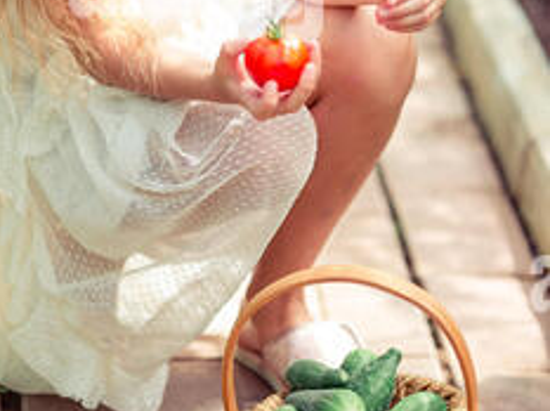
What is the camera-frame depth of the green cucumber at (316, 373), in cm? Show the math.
Edges: (285, 378), (346, 374)
True size parallel to the image plane ≈ 8.9 cm
Apparent size = √((346 - 285)² + (378 - 374)²) = 61 px
Focal length ≈ 1710 px
Distance = focal length · true size / apparent size = 1710 · 8.9 / 61 = 249.5 cm
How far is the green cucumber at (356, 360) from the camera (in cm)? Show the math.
Edges: (343, 373), (372, 351)
True size parallel to the image plane ≈ 5.3 cm
Apparent size = √((372 - 343)² + (373 - 351)²) = 36 px
Distance = focal length · true size / apparent size = 1710 · 5.3 / 36 = 251.8 cm
